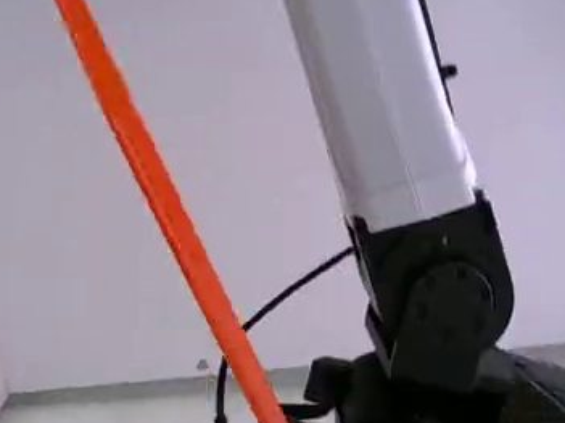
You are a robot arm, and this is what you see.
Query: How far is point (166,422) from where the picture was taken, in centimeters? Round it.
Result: 89 cm
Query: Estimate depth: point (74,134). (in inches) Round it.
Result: 32 in
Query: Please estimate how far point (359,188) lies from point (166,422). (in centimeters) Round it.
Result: 71 cm
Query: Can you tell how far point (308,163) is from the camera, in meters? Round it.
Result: 0.83 m
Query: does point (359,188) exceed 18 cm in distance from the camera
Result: Yes
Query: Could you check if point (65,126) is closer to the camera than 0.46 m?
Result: No
